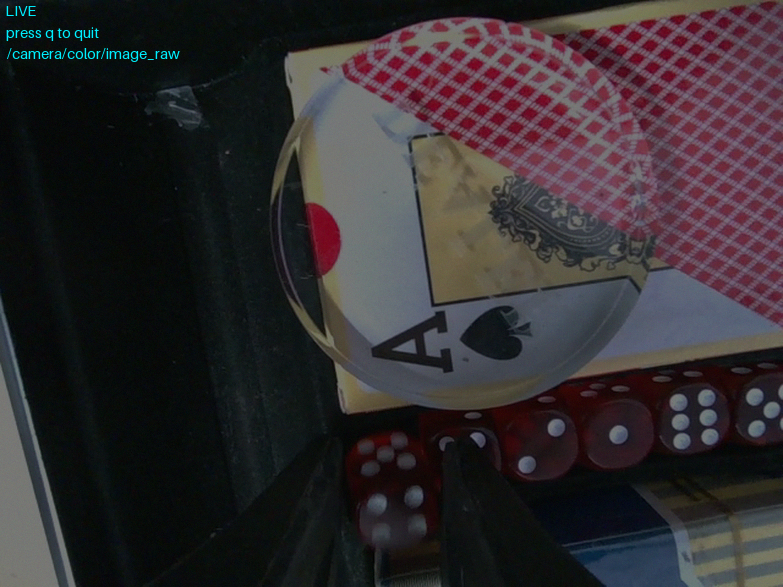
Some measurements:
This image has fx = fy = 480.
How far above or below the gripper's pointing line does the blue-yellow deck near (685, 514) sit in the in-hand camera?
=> Down by 1.0 cm.
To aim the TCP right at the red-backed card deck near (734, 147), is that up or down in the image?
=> Up.
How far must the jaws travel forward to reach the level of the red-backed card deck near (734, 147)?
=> 1.7 cm.
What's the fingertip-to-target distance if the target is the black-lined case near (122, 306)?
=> 6.3 cm.
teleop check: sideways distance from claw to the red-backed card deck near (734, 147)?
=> Right by 5.9 cm.
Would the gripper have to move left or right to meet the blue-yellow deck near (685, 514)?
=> Right.
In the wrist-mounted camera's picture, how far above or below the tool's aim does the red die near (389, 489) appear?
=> Down by 0.3 cm.
